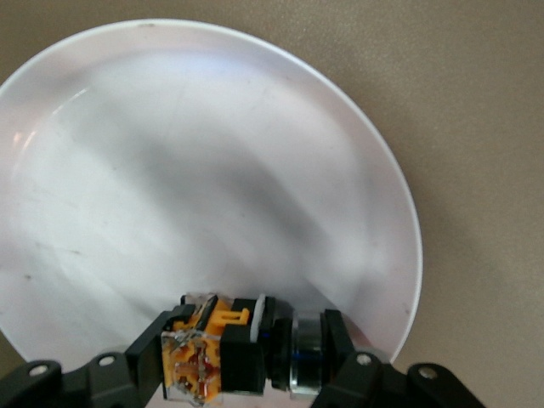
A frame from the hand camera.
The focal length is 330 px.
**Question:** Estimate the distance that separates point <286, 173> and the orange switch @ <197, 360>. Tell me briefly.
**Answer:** It comes to 7.8 cm.

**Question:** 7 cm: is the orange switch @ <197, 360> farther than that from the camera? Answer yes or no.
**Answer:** Yes.

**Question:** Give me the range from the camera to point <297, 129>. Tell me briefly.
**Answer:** 12.1 cm.

